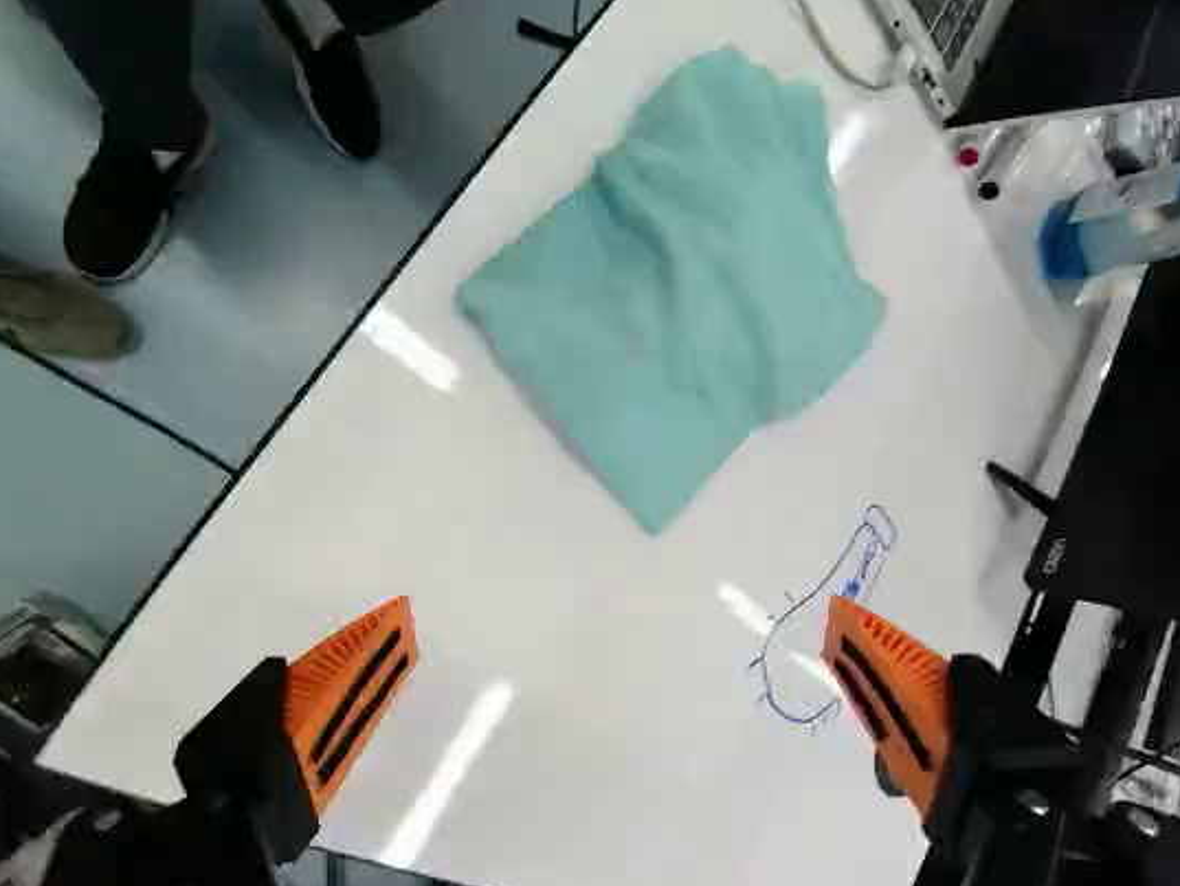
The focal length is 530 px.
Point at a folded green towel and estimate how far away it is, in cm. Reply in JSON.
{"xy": [691, 289], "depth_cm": 27.3}
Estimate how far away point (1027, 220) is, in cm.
45.8
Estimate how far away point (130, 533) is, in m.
0.773
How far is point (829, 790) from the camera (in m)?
0.380
